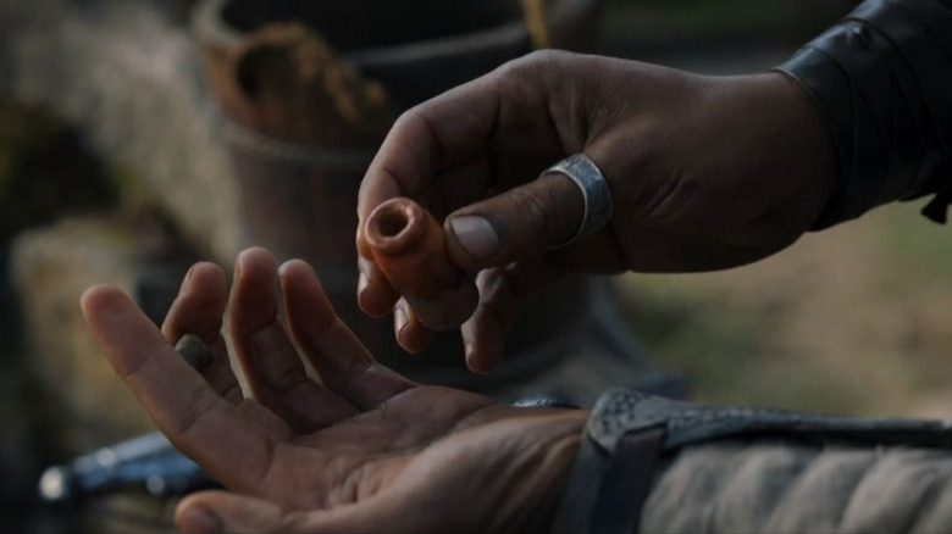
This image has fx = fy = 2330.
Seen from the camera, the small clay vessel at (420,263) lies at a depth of 23 inches.
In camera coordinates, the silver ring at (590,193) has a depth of 25 inches.
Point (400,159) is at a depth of 25 inches.
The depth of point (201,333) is 24 inches.
